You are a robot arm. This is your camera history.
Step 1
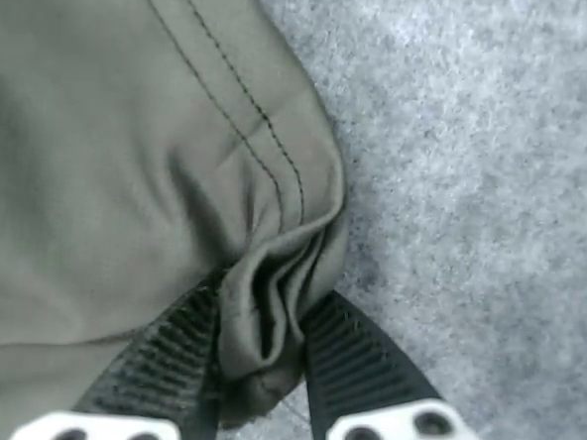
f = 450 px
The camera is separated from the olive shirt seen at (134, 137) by 11.7 cm.
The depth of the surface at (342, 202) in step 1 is 11.2 cm.
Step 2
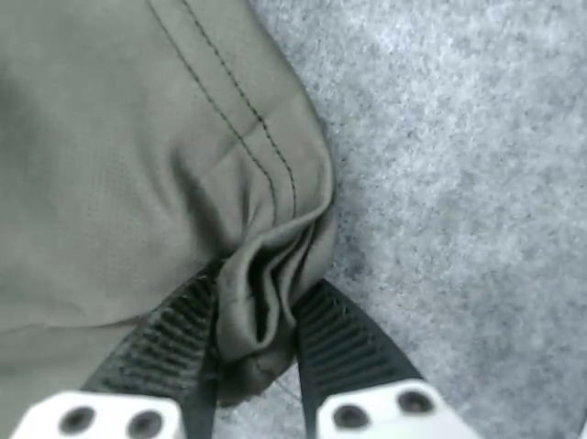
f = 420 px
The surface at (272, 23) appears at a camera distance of 11.7 cm.
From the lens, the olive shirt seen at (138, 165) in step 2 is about 11.9 cm away.
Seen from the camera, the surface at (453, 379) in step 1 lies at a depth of 13.1 cm.
